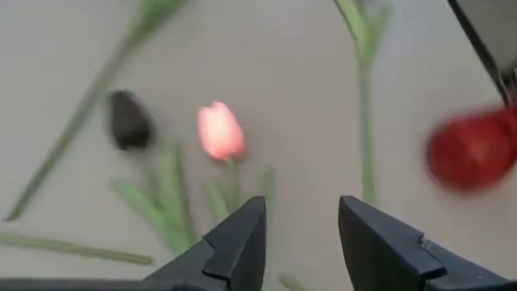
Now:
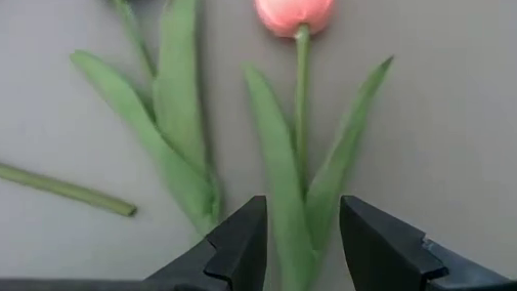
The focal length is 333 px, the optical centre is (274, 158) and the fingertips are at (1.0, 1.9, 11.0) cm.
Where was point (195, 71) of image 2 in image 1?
[176, 185]
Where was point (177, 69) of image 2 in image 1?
[167, 185]
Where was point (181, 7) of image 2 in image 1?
[168, 151]
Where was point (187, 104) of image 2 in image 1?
[177, 200]
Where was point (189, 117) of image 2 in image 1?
[176, 207]
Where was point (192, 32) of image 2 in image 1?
[175, 165]
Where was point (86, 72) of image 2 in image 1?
[119, 190]
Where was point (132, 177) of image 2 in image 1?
[147, 244]
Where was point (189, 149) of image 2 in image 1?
[180, 222]
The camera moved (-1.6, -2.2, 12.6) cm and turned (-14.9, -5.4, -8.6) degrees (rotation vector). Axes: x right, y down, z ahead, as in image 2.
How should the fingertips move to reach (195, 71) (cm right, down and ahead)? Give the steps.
Same point in image 1: (176, 185)
Lens distortion: small, but there's too little parallax to triangulate reliably
Estimated depth ≈ 13.1 cm
Right of the camera = (x - centre x) × depth / focal length = (195 - 274) × 13.1 / 333 = -3.1 cm
Down from the camera = (y - centre y) × depth / focal length = (71 - 158) × 13.1 / 333 = -3.4 cm
Offset = (right, down, depth) - fingertips = (-3.1, -3.4, 13.1) - (1.0, 1.9, 11.0) = (-4.1, -5.3, 2.1) cm
Between the fingers? no
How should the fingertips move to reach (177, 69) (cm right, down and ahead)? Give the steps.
Same point in image 1: (167, 185)
Lens distortion: small
Without the rotation = (167, 185) rotated by (14.9, 5.4, 8.6) degrees = (203, 84)
Shift in x = 203 - 177 = 26 px
Pixels from centre = 203 - 274 = -71 px
Depth = (focal length × move right - pixels from centre × move ahead) / shift = (333 × (-1.6) - (-71) × 12.6) / 26 = (-532.8 - (-894.6)) / 26 = 361.8 / 26 = 13.9 cm
Right of the camera = (x - centre x) × depth / focal length = (177 - 274) × 13.9 / 333 = -4.0 cm
Down from the camera = (y - centre y) × depth / focal length = (69 - 158) × 13.9 / 333 = -3.7 cm
Offset = (right, down, depth) - fingertips = (-4.0, -3.7, 13.9) - (1.0, 1.9, 11.0) = (-5.0, -5.6, 2.9) cm
Between the fingers? no
